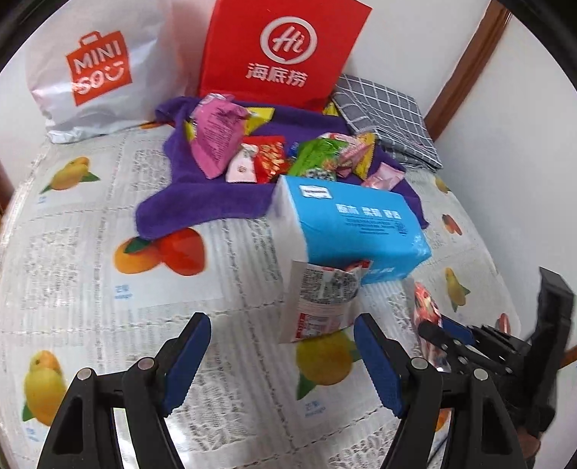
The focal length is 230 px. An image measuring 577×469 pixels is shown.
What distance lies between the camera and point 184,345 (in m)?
0.080

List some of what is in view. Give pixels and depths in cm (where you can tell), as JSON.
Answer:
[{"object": "white Miniso bag", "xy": [96, 67]}, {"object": "fruit-print cover", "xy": [96, 295], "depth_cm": 13.5}, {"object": "purple cloth", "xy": [195, 204], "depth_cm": 19.4}, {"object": "blue tissue pack", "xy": [354, 227], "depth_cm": 18.5}, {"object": "white-and-grey snack packet", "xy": [324, 295], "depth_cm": 16.0}, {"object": "red paper bag", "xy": [283, 48]}]

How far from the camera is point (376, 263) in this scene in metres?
0.193

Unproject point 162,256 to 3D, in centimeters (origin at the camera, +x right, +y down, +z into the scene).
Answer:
(-10.6, 1.7, 17.6)

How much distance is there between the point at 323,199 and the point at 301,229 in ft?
0.132

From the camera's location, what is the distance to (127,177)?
0.213 meters

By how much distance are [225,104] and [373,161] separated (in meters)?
0.261

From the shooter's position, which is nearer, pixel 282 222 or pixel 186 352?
pixel 186 352

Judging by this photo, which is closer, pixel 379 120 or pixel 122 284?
pixel 122 284

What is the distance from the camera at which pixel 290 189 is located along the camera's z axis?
0.190 metres

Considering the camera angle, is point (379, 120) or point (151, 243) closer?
point (151, 243)

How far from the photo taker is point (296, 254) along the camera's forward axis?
0.566ft

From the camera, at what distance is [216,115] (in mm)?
222

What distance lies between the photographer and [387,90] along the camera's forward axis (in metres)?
0.490

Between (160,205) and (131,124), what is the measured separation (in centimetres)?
20.9

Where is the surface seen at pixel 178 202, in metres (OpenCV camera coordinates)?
(-0.094, -0.029, 0.184)

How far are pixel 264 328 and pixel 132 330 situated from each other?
104mm

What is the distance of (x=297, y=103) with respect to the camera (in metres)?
0.365
